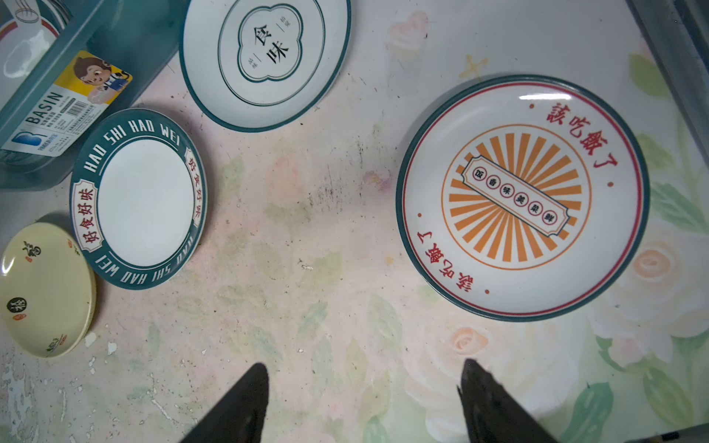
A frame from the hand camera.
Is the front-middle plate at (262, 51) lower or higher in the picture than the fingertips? Higher.
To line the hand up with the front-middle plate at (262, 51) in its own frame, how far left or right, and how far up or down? 10 cm left, 13 cm up.
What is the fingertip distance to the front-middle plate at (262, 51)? About 30 cm.
